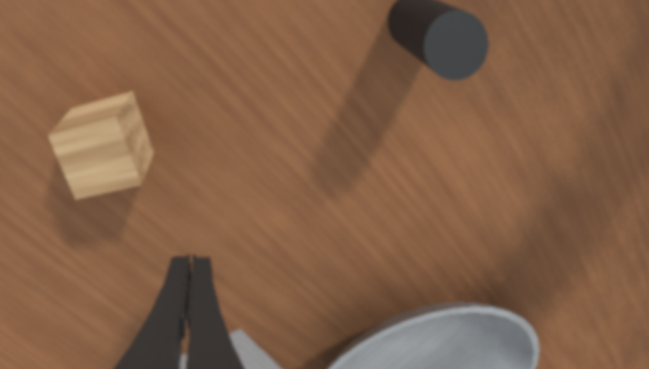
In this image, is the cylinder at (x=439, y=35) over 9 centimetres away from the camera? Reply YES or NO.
YES.
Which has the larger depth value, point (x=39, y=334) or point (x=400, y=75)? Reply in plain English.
Point (x=39, y=334) is the farther one.
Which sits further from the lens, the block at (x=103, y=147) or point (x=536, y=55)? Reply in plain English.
Point (x=536, y=55) is the farther one.
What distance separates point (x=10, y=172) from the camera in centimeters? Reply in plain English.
Somewhere near 15.0 centimetres.
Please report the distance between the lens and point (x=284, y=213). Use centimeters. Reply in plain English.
Maybe 17.6 centimetres.
